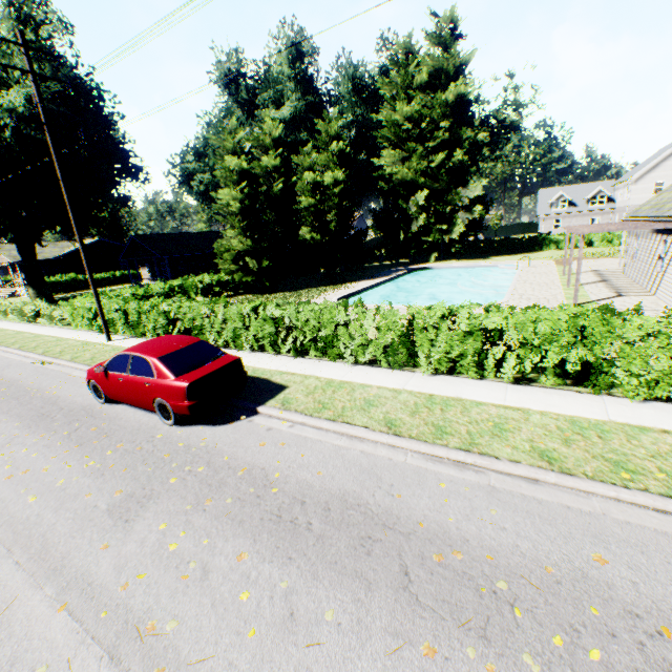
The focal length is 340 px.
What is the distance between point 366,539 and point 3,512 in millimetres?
5873

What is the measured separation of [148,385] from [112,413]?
6.40 feet

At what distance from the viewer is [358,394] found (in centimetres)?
816

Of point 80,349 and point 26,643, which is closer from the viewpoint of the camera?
point 26,643

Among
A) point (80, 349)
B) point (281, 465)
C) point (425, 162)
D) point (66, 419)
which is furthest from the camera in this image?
point (425, 162)

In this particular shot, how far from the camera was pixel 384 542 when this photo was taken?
430 cm

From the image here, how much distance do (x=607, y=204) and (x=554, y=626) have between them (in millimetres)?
67961

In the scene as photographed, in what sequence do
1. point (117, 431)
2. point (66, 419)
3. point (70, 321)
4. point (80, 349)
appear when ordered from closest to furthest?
point (117, 431) → point (66, 419) → point (80, 349) → point (70, 321)

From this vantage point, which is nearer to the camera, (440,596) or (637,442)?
(440,596)

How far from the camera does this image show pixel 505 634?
10.6 ft

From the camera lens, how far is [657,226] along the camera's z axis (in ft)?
42.2

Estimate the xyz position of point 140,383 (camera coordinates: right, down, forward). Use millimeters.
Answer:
(-4537, 1107, 7785)

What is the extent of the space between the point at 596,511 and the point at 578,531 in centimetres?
52

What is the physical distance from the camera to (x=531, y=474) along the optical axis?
512 centimetres

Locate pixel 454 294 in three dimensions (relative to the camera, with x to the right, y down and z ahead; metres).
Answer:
(10.94, -3.84, 31.11)

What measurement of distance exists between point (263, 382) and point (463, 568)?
6655mm

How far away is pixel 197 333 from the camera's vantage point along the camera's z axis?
47.8ft

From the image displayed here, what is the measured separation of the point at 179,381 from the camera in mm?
7230

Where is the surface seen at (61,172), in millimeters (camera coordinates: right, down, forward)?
(-11141, -6625, 13633)

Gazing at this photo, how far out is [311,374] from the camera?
9.66 meters

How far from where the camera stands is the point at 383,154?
40.0m

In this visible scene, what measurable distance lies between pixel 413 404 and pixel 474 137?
38.8 metres

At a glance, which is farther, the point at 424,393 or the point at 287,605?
the point at 424,393
